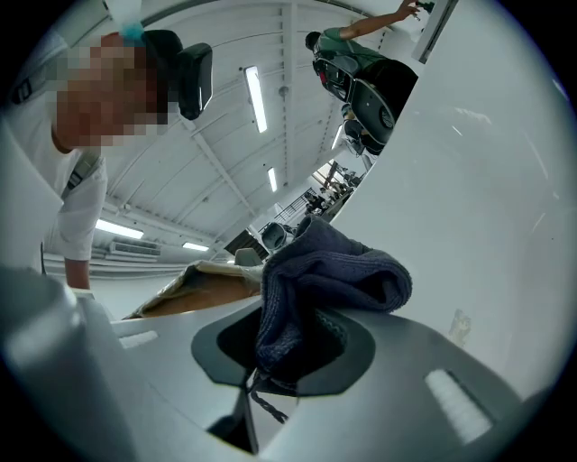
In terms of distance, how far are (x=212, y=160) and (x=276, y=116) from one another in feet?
5.372

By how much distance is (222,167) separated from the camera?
2518 mm

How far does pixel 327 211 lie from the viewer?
2791 mm

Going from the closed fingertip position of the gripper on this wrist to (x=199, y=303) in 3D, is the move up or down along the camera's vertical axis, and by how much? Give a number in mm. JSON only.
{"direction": "down", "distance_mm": 68}

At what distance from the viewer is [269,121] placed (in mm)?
2443

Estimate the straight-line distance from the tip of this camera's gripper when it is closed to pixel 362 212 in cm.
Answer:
13.4

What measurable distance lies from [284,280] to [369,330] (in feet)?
0.190

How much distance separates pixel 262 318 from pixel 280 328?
0.046 ft

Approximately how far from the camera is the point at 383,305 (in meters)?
0.077

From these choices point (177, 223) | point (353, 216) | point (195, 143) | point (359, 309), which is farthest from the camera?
point (177, 223)

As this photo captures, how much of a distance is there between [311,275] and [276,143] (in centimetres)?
381.6

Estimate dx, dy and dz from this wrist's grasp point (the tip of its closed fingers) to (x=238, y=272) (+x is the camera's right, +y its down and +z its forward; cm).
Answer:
(-6.3, 0.7, 7.4)

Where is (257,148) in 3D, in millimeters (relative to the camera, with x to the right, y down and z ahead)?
(-730, -1912, 2875)

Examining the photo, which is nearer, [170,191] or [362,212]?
[362,212]

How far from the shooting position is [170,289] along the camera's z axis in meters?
0.181

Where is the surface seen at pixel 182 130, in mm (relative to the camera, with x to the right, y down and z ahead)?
(-1595, -1502, 1467)

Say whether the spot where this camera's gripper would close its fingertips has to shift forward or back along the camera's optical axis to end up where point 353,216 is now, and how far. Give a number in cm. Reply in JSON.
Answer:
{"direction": "forward", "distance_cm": 4.9}

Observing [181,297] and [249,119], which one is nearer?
[181,297]

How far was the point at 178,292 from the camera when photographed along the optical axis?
0.185 metres

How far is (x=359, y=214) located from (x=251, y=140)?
10.492 ft

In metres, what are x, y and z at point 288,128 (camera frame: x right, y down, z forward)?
(-0.014, -2.499, 2.906)

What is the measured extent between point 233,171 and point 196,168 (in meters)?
0.910

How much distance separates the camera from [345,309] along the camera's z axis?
79 millimetres

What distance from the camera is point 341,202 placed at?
2789 millimetres

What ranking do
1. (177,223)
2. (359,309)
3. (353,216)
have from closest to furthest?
(359,309) < (353,216) < (177,223)

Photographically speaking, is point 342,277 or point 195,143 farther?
point 195,143

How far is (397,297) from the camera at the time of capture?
0.243 feet
